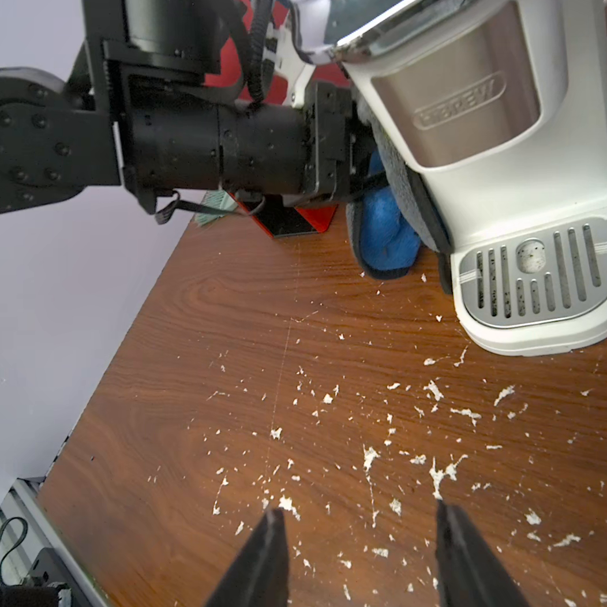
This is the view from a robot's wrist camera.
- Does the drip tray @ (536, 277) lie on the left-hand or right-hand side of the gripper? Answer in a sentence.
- With the gripper as reference, the drip tray sits to the right.
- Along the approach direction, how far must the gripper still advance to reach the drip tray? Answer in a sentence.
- Depth-wise, along the approach, the drip tray lies in front of the fingers by 183mm.
